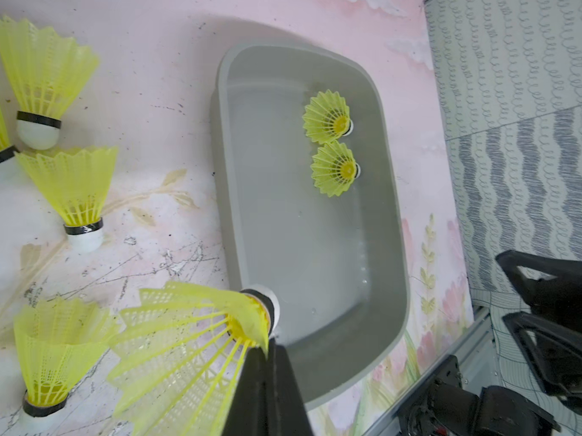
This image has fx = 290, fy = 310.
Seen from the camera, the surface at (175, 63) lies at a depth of 28 centimeters.
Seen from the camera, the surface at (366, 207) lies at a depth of 44 centimeters.
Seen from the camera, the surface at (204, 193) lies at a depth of 29 centimeters.
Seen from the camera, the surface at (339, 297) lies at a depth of 41 centimeters.
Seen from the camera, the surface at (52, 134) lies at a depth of 20 centimeters.
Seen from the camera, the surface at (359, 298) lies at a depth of 44 centimeters.
